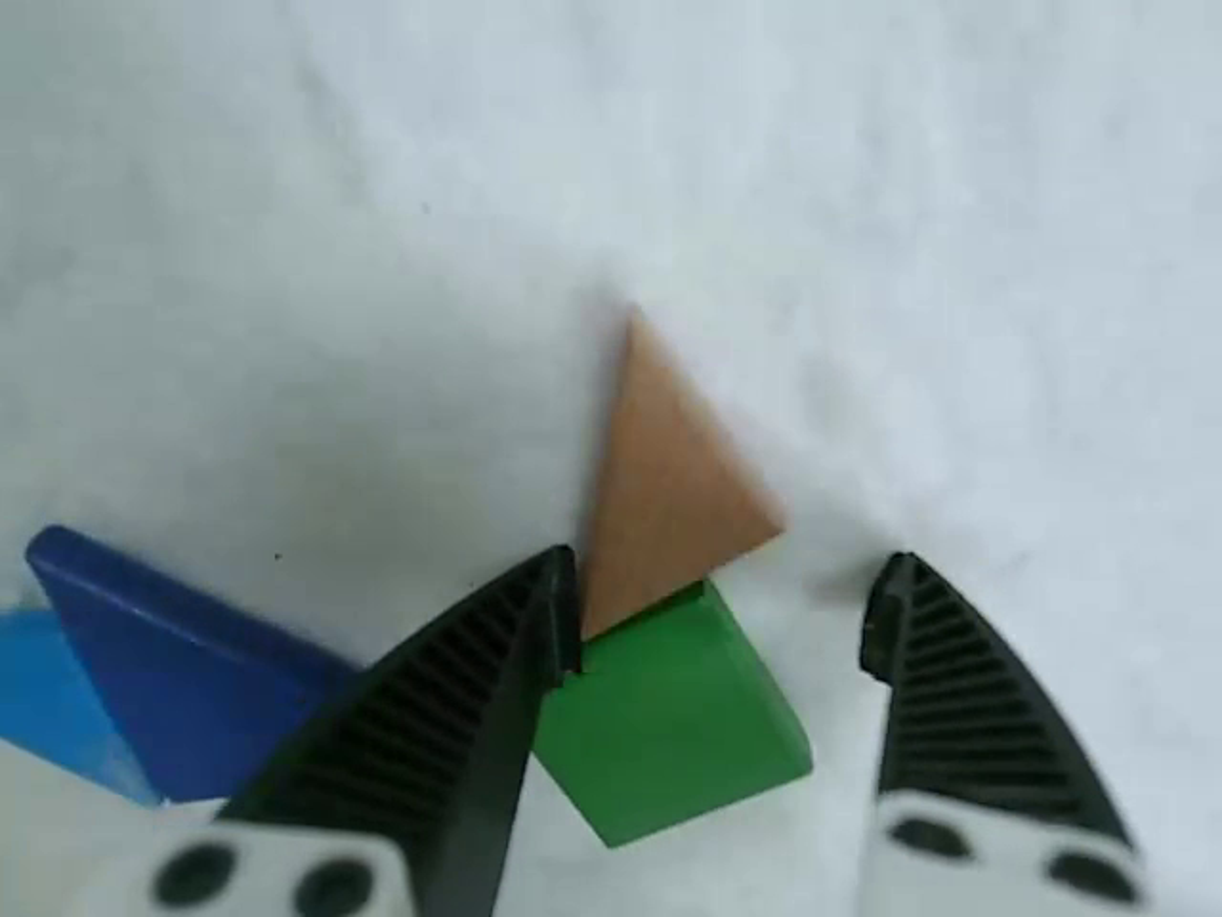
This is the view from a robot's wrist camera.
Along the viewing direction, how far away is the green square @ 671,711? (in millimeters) 124 millimeters
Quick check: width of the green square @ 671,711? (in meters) 0.036 meters
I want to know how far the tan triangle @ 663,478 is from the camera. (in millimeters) 112 millimeters
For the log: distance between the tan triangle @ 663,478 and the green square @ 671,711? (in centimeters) 3.6 centimeters
